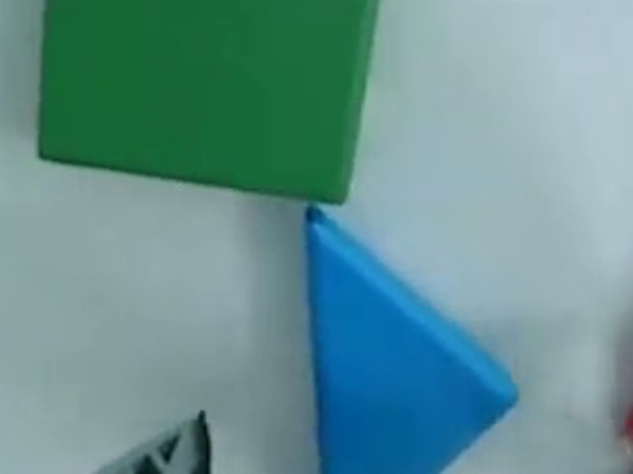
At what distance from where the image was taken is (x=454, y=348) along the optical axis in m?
0.125

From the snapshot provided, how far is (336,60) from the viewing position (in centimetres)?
11.0

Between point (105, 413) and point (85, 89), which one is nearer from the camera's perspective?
point (85, 89)

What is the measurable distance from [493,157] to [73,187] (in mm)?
51

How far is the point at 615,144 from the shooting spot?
0.405ft

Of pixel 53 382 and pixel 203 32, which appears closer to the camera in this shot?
pixel 203 32

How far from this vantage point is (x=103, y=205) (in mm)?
126

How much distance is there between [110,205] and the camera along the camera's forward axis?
126mm

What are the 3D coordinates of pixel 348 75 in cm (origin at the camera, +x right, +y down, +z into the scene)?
(0.3, -1.7, 11.1)

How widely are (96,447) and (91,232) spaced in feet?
0.100

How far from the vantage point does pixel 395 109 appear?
12.2 cm

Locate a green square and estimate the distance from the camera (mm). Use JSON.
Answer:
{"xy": [216, 14], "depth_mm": 109}

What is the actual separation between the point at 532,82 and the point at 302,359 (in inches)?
1.75

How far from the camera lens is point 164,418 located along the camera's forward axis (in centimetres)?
13.5

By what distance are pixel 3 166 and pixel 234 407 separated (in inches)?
1.68

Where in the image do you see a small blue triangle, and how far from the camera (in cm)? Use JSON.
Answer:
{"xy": [391, 384], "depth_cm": 12.6}

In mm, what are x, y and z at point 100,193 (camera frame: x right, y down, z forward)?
(-27, -5, 126)

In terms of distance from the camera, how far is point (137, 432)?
135 mm
